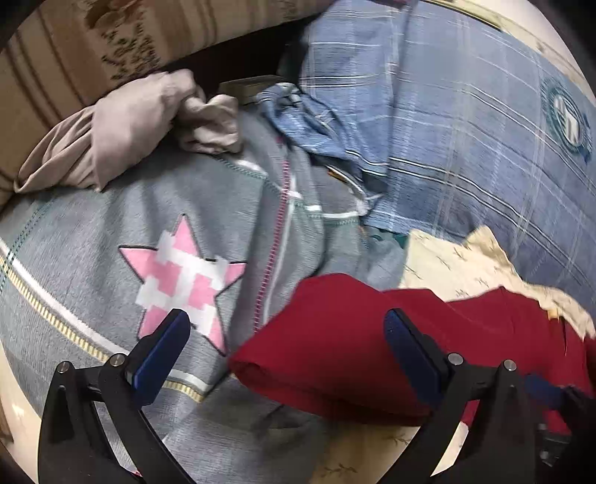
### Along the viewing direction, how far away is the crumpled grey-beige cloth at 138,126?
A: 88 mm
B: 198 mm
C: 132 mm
C

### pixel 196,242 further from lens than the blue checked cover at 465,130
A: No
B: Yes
A

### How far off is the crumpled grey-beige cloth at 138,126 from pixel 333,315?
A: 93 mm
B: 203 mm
B

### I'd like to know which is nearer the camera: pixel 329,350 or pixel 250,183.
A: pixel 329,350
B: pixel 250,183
A

